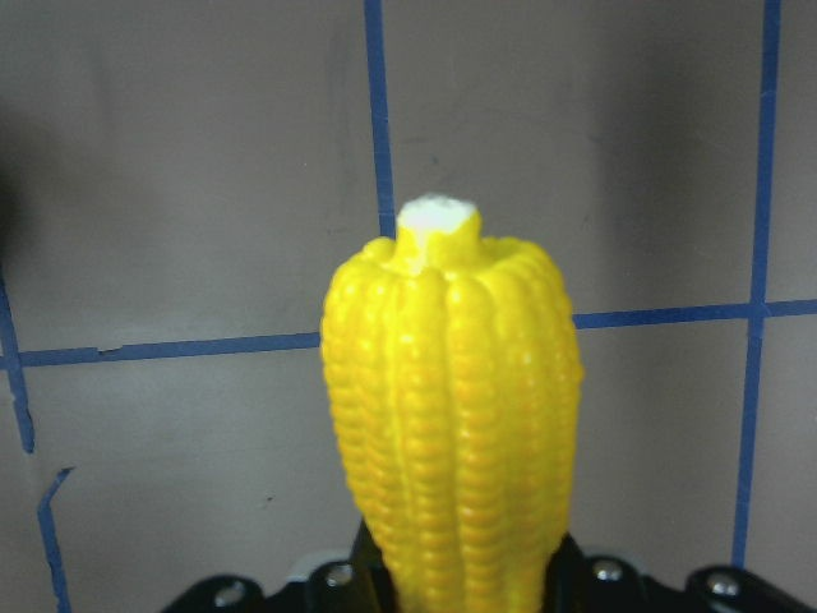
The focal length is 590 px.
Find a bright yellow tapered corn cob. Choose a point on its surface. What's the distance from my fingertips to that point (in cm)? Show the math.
Where the fingertips would meet: pixel (455, 521), depth ≈ 16.0 cm
Bright yellow tapered corn cob: pixel (452, 369), depth ≈ 9.9 cm
Ahead = object depth − fingertip depth = 9.9 − 16.0 = -6.1 cm
Right of the fingertips ≈ -0.5 cm
Down from the fingertips ≈ -4.8 cm
Distance = √(ahead² + right² + down²) = √((-6.1)² + (-0.5)² + (-4.8)²) = 7.8 cm
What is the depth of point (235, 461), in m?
0.40
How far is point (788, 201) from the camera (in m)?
0.37
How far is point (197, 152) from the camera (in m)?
0.35
